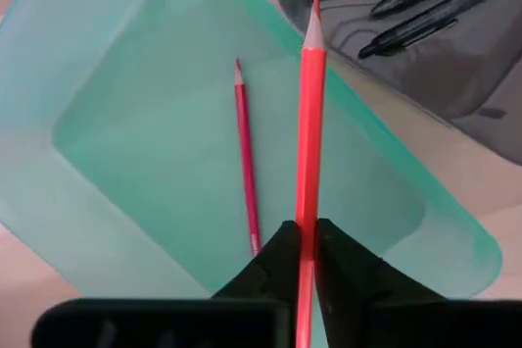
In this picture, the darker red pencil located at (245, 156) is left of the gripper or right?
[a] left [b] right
[a] left
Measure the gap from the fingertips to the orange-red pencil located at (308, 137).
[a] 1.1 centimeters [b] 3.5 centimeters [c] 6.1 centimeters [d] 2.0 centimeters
[b] 3.5 centimeters
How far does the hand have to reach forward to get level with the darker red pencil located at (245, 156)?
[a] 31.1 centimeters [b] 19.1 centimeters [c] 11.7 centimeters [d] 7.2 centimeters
[c] 11.7 centimeters
